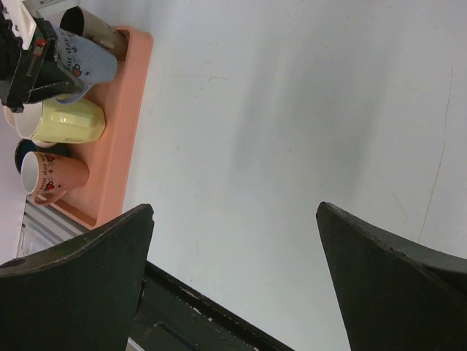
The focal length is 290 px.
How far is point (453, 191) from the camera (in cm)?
27.2
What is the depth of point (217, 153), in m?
0.407
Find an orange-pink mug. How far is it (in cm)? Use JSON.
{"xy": [54, 172], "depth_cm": 46.2}
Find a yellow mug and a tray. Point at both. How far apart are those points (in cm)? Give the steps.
Yellow mug: at (70, 121), depth ≈ 42.9 cm
Tray: at (124, 124), depth ≈ 46.9 cm
Difference across the image ≈ 6.7 cm
Depth difference = 46.9 - 42.9 = 4.0 cm
Distance = √(difference across the image² + depth difference²) = √(6.7² + 4.0²) = 7.8 cm
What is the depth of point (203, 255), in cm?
41.9
